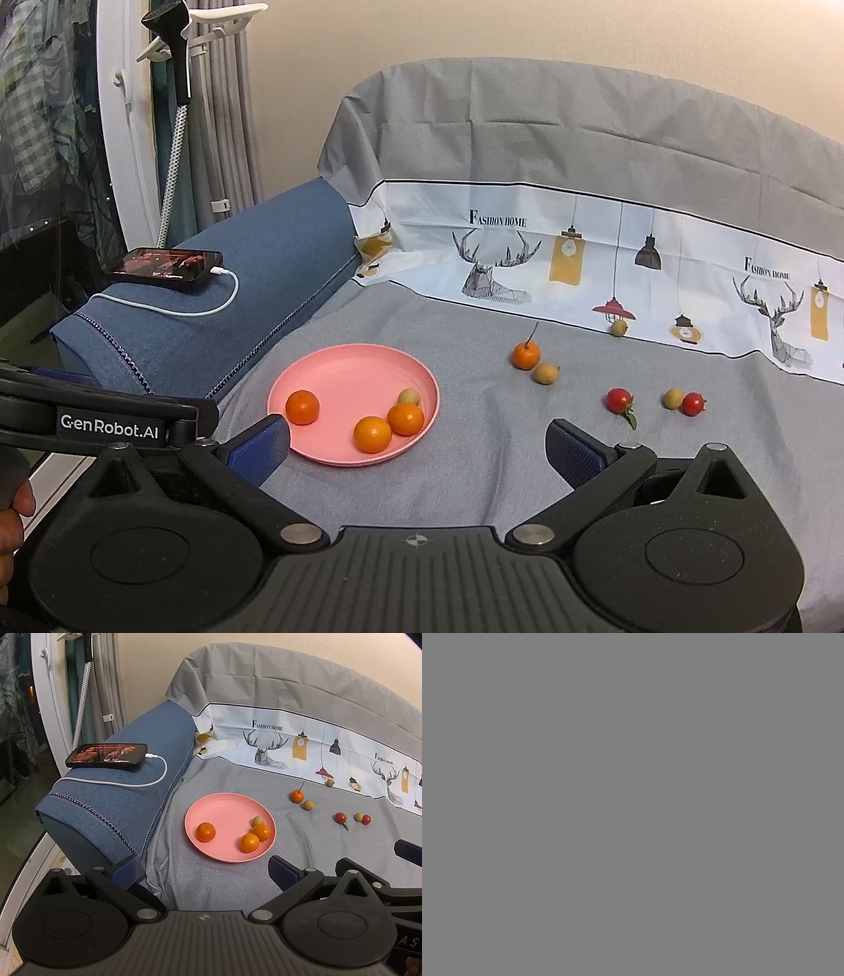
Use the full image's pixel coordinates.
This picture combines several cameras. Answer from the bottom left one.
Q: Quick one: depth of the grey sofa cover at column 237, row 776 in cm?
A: It's roughly 59.9 centimeters from the lens.
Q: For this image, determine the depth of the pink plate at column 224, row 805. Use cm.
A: That's 48.8 centimeters.
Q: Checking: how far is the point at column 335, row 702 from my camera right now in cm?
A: It's about 58.6 centimeters away.
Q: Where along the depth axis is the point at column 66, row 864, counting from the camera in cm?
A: About 78.8 centimeters.
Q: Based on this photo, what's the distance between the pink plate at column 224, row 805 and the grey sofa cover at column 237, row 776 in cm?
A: approx 15.4 centimeters
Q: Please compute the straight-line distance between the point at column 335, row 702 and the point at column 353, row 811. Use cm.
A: Roughly 45.7 centimeters.
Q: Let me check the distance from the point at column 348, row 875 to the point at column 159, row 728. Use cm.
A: Roughly 52.3 centimeters.
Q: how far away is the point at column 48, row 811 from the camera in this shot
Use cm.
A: Close to 23.3 centimeters.
